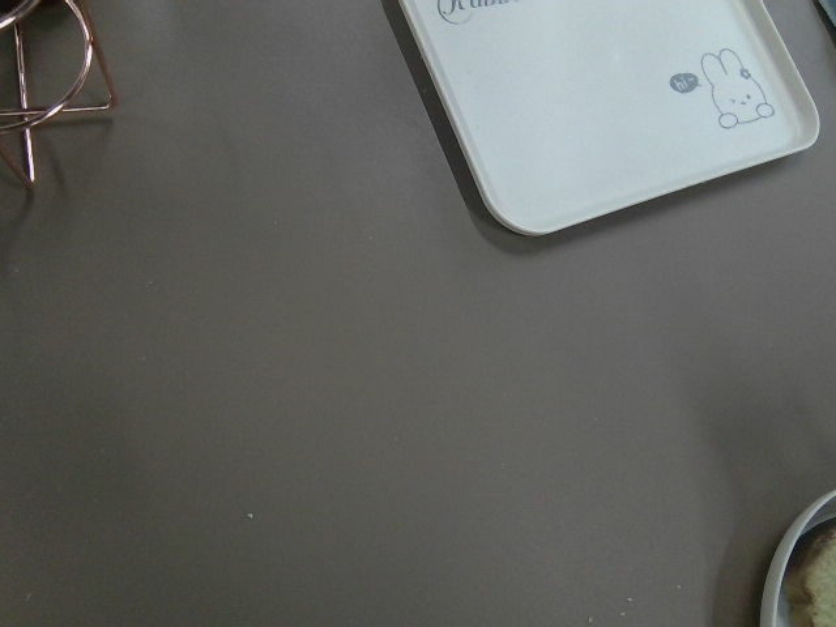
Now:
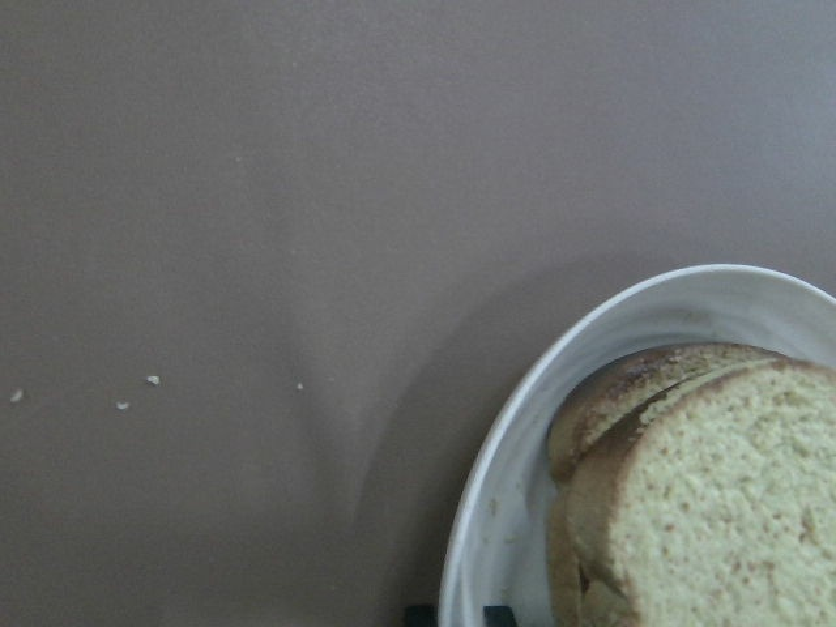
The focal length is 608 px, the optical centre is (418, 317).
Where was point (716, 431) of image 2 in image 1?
out of view
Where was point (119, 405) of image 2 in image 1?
[620, 615]
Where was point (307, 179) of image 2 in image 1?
[656, 490]
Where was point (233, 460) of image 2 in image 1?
out of view
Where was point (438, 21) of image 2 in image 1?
[684, 390]
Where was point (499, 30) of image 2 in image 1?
[710, 382]
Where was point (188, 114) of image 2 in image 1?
[608, 477]
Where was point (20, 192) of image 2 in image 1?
[565, 534]
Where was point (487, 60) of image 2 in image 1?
[709, 400]
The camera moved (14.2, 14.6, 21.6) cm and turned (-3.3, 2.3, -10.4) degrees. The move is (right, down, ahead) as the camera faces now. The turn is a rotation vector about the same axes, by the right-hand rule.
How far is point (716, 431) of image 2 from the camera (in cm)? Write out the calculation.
Match in image 1: out of view, so can't triangulate
Estimated depth ≈ 15.7 cm
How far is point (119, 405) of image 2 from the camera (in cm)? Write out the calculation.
Match in image 1: (620, 615)
Lens distortion: small
With the camera's turn undone = (620, 615) rotated by (3.3, -2.3, 10.4) degrees = (537, 598)
Shift in x = 537 − 119 = 418 px
Pixels from centre = 537 − 418 = 119 px
Depth = (focal length × move right − pixels from centre × move ahead) ÷ shift = (608 × 14.2 − 119 × 21.6) ÷ 418 = (8633.6 − 2570.4) ÷ 418 = 6063.2 ÷ 418 = 14.5 cm
